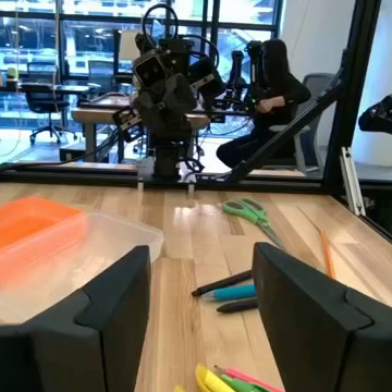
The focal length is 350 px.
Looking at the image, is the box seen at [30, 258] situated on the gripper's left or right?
left

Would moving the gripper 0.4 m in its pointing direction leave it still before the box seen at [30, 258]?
no

